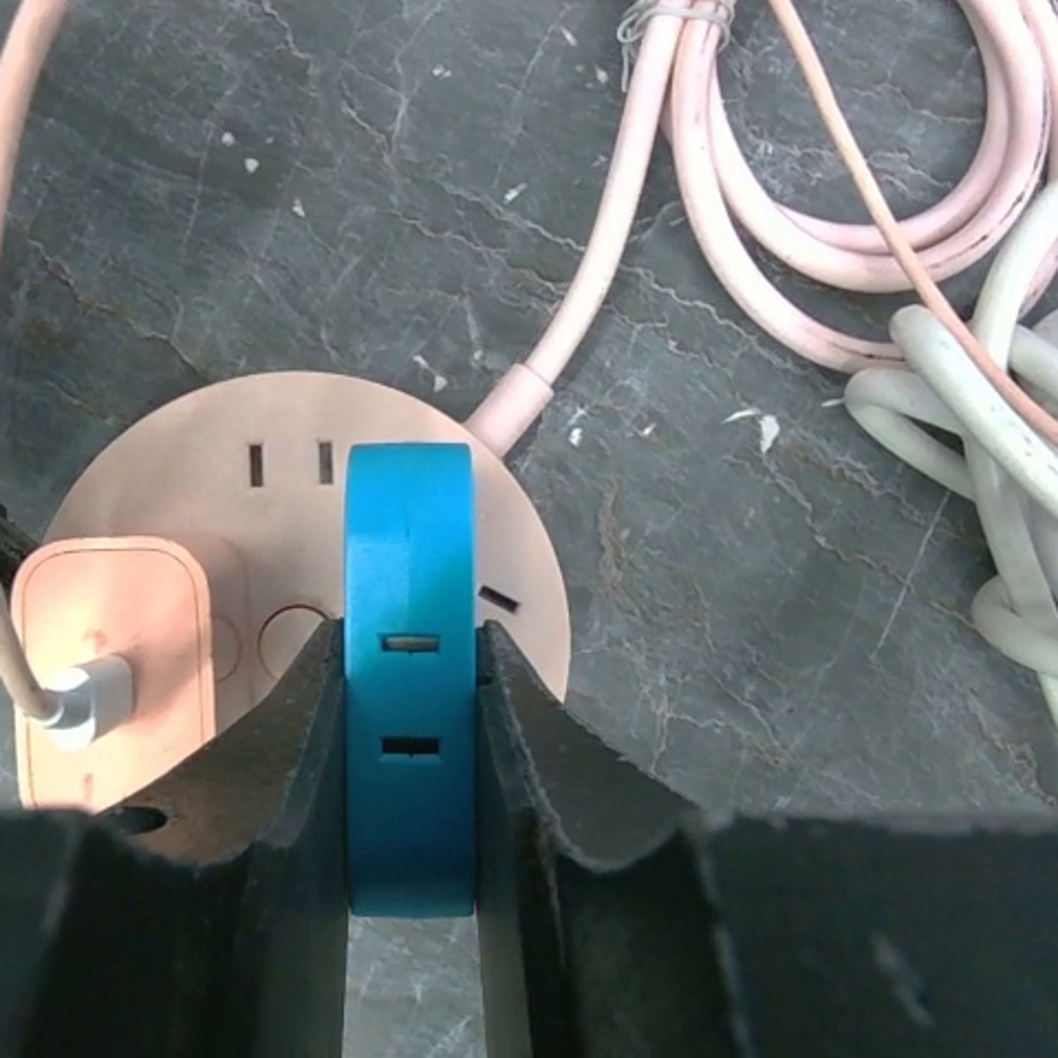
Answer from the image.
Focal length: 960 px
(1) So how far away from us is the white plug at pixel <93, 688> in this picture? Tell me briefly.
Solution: Depth: 13.1 centimetres.
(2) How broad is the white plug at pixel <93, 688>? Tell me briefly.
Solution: 1.2 centimetres wide.
